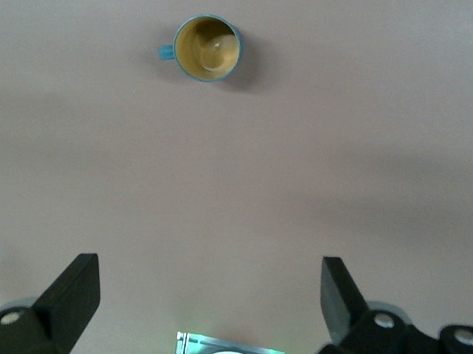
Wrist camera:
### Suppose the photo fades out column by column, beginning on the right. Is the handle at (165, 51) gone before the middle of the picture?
no

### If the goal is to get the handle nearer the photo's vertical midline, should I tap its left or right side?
left

